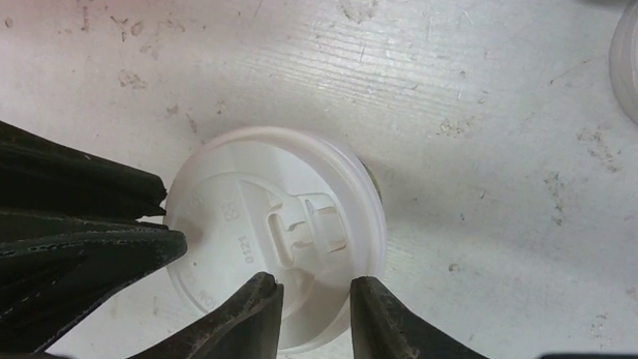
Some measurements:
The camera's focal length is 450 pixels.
1. Can you tell me the distance from the gripper's fingers to the white lid at pixel (275,210) (mm)? Tell me briefly.
Roughly 26 mm.
